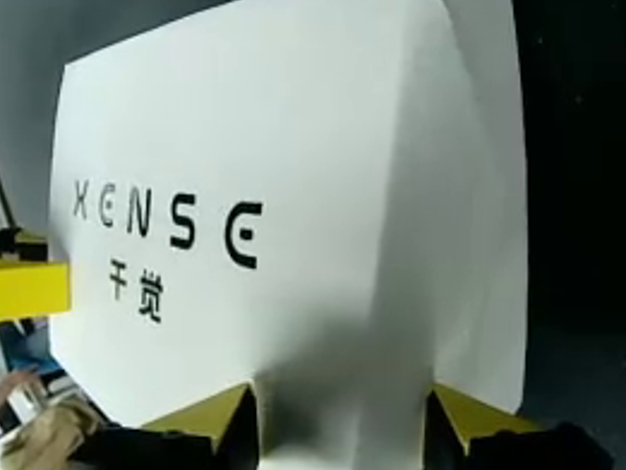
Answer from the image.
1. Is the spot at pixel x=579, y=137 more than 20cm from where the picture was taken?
no
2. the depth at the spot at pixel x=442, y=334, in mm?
119
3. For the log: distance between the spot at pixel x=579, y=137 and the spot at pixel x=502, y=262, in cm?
3.8
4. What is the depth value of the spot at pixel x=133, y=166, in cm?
16.5
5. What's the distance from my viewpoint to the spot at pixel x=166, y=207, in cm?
15.1
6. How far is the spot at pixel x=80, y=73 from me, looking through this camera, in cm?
19.8
